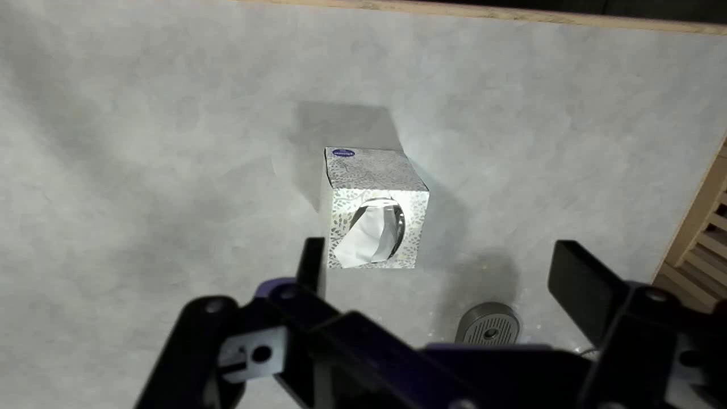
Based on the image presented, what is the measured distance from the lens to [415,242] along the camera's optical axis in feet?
1.676

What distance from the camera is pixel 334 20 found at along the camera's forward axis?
499mm

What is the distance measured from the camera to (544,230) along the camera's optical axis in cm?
70.4

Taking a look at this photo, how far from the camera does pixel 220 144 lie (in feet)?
1.804

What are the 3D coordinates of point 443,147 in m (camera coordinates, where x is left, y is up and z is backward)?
(-0.115, 0.085, -0.601)

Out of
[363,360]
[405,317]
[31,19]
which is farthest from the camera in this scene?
[405,317]

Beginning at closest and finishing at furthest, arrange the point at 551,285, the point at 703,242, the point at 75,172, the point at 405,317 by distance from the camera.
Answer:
1. the point at 551,285
2. the point at 75,172
3. the point at 405,317
4. the point at 703,242

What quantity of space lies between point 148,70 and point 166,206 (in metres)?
0.184

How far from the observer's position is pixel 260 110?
537mm

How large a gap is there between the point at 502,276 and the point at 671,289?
764mm

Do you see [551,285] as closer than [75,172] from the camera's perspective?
Yes

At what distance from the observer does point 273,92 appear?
1.734 feet

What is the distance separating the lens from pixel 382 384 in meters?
0.077

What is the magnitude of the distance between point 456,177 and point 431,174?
0.041 meters

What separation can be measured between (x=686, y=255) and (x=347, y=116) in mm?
1070

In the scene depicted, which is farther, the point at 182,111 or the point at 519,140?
the point at 519,140

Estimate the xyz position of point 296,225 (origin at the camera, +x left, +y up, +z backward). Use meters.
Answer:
(0.101, -0.029, -0.625)

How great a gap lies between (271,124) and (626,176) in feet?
1.858

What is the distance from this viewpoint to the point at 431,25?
1.700ft

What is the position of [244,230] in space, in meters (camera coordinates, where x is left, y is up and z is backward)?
(0.177, -0.036, -0.615)

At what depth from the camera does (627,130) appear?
2.084 feet

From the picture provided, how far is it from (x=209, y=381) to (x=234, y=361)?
26mm

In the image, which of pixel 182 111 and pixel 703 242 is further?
pixel 703 242
